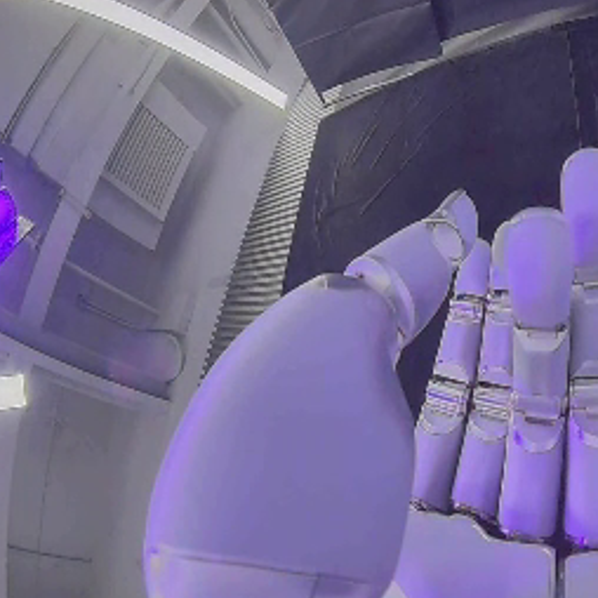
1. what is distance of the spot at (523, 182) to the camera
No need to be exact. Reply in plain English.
Close to 2 ft.
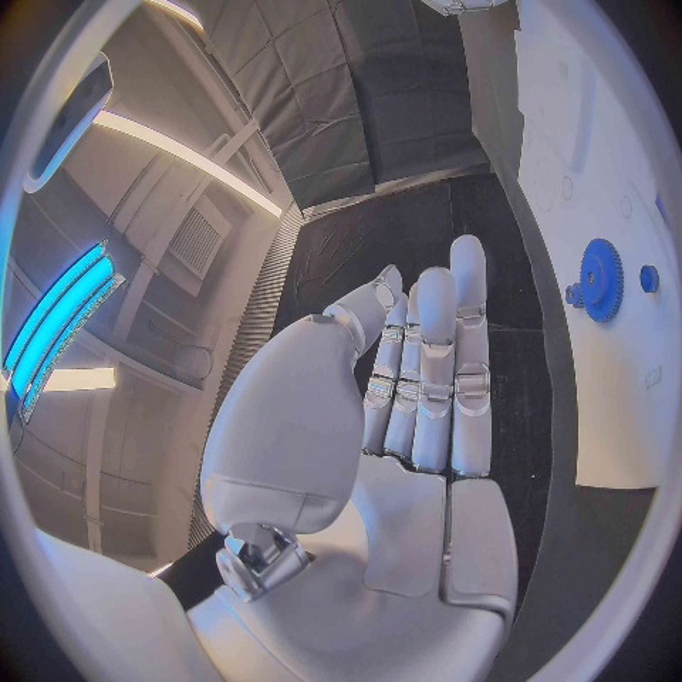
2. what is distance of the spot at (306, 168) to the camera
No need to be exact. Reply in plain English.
Close to 4 ft.
